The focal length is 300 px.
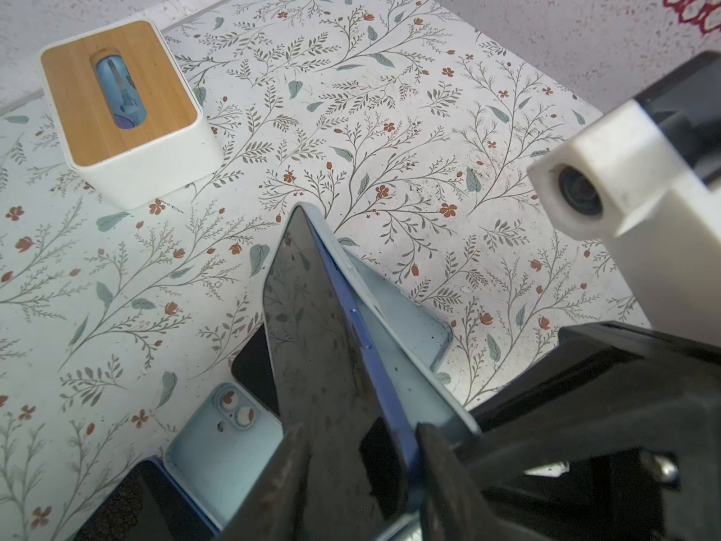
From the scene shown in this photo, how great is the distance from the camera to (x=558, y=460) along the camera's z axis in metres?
0.087

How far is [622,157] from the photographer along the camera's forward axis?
0.273 feet

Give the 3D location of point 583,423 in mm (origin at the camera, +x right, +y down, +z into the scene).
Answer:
(61, 39, 84)

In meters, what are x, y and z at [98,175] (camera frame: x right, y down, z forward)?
(-0.237, -0.081, 0.274)

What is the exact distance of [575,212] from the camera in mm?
106

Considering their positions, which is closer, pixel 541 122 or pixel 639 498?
pixel 639 498

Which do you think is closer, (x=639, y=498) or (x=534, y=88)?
(x=639, y=498)

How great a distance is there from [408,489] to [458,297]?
23.9cm

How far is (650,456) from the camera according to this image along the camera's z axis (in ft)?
0.268

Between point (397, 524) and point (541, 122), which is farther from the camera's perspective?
point (541, 122)

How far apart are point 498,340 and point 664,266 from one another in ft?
0.667

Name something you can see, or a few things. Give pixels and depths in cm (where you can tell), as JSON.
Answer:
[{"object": "floral-patterned worktop", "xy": [94, 281], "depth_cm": 29.2}, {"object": "blue dark-screened phone", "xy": [315, 337]}]

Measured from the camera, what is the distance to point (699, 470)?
0.248 ft

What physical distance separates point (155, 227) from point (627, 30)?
2.005ft

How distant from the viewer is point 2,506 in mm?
228

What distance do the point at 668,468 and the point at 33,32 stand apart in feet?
2.136

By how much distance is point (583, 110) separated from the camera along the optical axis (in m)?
0.399

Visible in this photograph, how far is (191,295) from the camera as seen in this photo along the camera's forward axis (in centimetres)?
29.1
